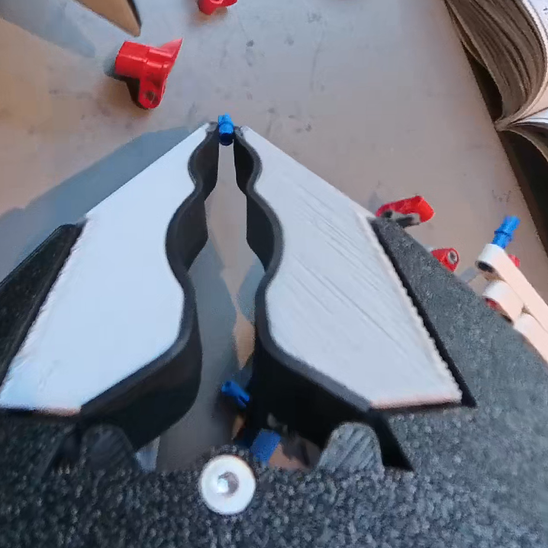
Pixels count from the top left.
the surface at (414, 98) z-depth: 22.9 cm
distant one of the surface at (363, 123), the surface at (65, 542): the surface at (363, 123)
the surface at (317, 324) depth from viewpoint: 7.9 cm
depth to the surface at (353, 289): 8.5 cm
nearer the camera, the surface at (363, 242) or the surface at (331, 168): the surface at (363, 242)
